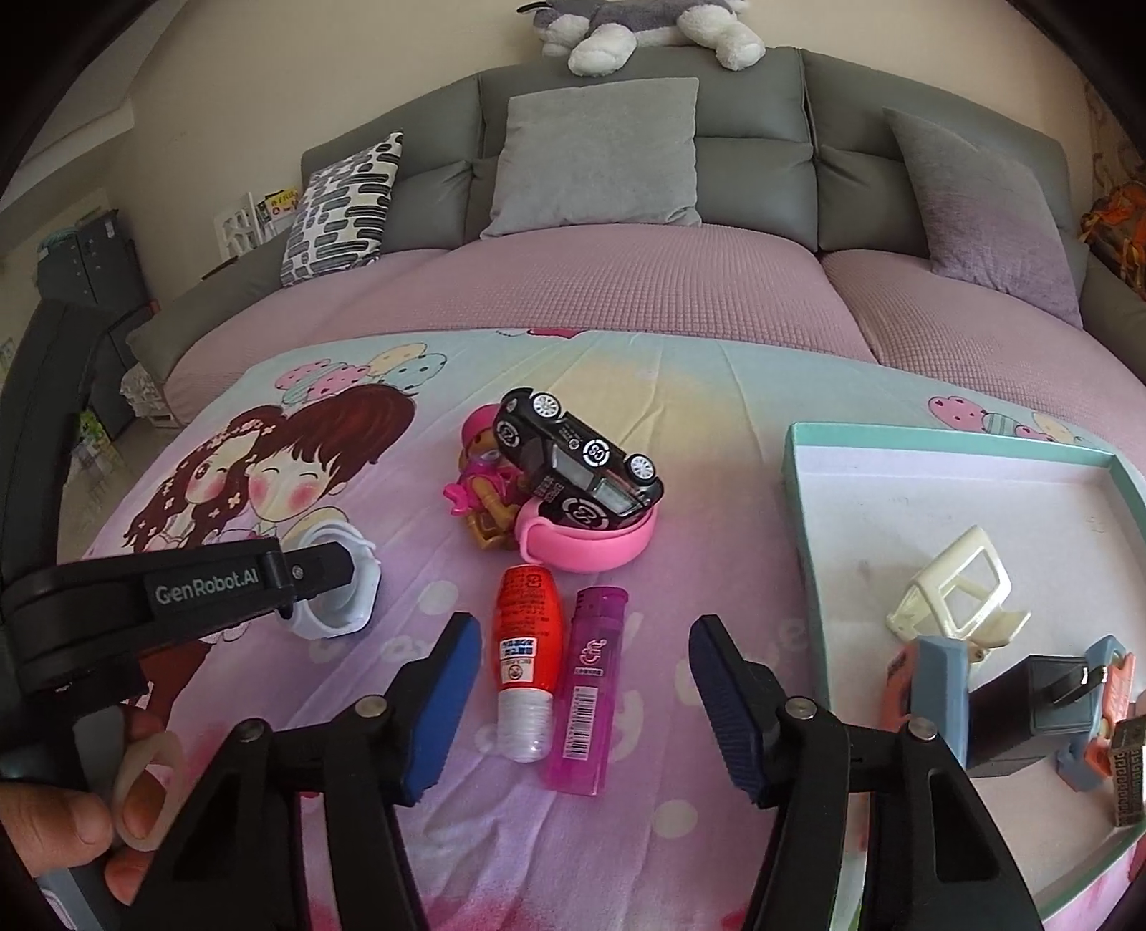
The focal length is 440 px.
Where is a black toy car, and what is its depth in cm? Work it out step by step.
Location: (582, 476)
Endpoints: (494, 421), (642, 517)
Apparent span = sqrt((642 - 494)^2 + (517 - 421)^2) = 176 px
Real span: about 6.8 cm
Distance from the camera = focal length * real span / apparent span = 440 * 6.8 / 176 = 17.0 cm
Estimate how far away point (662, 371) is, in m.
0.28
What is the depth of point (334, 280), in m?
0.79
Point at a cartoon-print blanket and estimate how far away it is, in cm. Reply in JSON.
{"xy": [352, 428], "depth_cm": 28.4}
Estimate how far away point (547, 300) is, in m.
0.43
